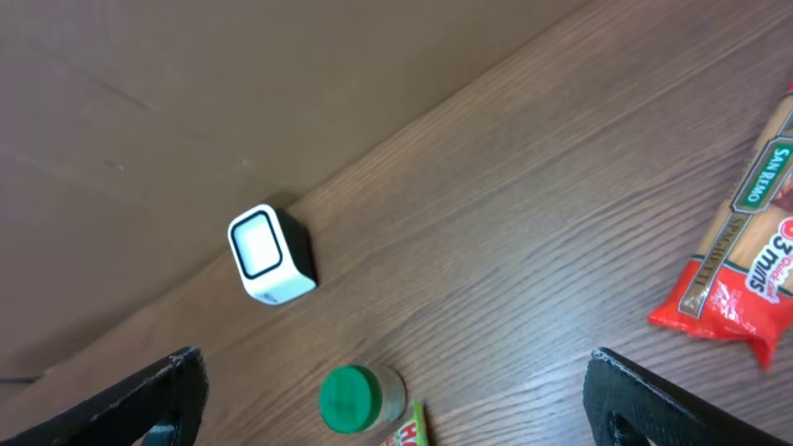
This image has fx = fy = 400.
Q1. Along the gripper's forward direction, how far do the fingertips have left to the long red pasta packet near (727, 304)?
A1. approx. 19.8 cm

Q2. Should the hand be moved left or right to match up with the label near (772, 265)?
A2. right

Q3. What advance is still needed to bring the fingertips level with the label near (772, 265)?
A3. approx. 20.7 cm

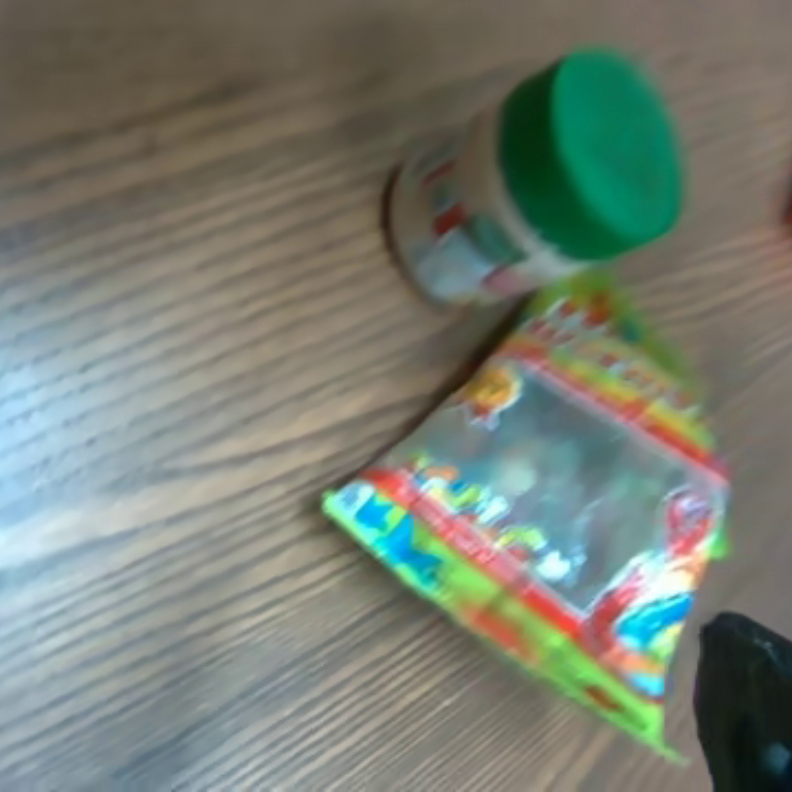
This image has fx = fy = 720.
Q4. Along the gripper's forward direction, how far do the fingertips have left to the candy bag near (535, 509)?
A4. approx. 12.3 cm

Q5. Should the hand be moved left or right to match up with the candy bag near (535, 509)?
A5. right

